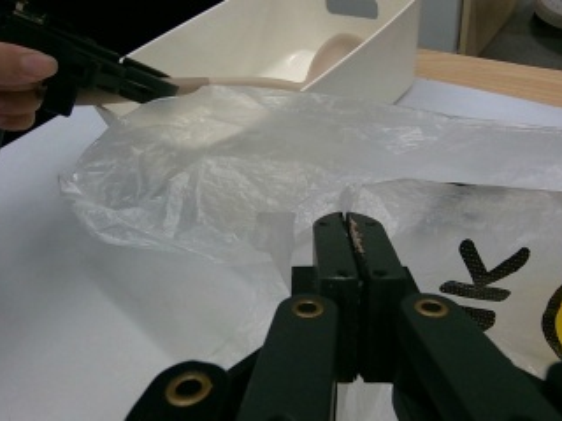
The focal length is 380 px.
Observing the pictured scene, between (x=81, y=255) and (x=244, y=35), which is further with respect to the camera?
(x=244, y=35)

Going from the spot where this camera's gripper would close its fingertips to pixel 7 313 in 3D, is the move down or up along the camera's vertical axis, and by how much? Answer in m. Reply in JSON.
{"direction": "down", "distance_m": 0.073}

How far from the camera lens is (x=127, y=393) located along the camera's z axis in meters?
0.24

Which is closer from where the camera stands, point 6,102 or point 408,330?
point 408,330

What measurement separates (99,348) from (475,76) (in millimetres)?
442

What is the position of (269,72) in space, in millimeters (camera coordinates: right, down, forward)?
(-13, -170, 473)

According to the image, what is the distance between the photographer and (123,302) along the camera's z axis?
28.9 centimetres

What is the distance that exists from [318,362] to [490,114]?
1.162ft

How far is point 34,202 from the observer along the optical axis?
1.321 feet

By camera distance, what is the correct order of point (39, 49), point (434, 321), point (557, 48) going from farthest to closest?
point (557, 48) > point (39, 49) > point (434, 321)

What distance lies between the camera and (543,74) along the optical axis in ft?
1.27

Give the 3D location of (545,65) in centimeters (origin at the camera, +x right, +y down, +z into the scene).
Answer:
(99.6, -54.7, 136.3)

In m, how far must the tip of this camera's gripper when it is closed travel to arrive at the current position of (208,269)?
0.20

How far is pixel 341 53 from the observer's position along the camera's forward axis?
404mm

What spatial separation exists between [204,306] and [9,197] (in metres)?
0.29

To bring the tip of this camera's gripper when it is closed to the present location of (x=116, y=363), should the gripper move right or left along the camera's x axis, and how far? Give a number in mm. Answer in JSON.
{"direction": "left", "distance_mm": 123}

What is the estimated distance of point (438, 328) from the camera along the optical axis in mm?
60

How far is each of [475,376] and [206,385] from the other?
37 millimetres

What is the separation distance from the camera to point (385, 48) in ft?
1.00

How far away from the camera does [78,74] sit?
0.28 m

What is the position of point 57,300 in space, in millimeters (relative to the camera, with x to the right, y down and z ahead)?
(-172, 70, 306)

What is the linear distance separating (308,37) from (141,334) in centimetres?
38.2

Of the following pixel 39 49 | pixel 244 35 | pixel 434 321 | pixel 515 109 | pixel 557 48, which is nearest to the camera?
pixel 434 321

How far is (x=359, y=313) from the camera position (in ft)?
0.25

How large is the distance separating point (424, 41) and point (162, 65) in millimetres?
1352

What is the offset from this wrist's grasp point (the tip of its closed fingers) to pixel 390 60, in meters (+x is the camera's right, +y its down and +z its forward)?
(0.078, -0.136, 0.210)

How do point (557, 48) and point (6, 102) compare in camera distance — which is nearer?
point (6, 102)
